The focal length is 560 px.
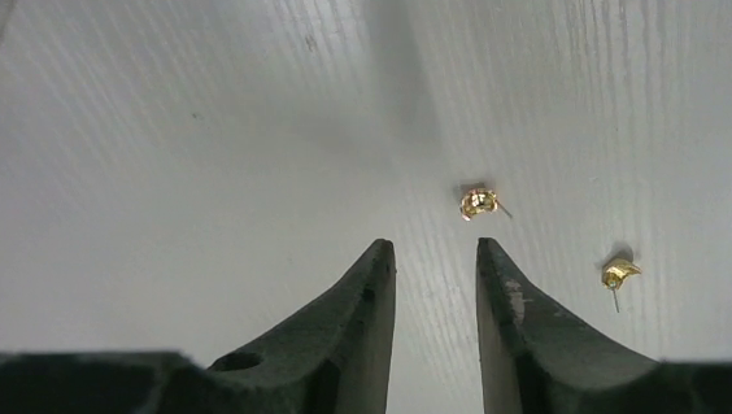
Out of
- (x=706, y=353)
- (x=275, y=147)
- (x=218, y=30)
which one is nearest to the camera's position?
(x=218, y=30)

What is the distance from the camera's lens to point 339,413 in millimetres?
68

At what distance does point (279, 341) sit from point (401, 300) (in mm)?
136

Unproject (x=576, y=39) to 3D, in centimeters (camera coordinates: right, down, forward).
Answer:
(5.8, -4.6, 14.6)

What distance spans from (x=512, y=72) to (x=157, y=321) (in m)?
0.168

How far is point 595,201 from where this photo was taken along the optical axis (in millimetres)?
180

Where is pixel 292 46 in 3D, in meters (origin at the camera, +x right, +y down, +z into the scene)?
(-0.020, -0.044, 0.156)

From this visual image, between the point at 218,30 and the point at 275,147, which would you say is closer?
the point at 218,30

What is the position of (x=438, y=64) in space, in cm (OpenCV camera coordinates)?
(2.0, -4.0, 15.4)

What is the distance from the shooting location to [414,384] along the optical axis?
25.1 centimetres

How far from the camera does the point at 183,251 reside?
0.686 ft

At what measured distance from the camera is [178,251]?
0.687 ft

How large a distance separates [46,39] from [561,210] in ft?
0.527

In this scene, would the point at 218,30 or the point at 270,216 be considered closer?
the point at 218,30

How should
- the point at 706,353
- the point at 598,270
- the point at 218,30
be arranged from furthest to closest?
the point at 706,353, the point at 598,270, the point at 218,30

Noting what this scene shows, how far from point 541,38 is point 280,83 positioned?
0.075 metres

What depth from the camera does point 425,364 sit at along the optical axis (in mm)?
241

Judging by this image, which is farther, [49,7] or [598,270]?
[598,270]

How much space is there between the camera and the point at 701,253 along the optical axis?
0.623 ft

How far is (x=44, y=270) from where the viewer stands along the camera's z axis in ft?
0.725

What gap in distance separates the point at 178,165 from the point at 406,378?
13.3 centimetres

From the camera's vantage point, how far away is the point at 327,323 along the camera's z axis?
9.1 cm

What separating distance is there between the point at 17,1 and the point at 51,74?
2.1cm
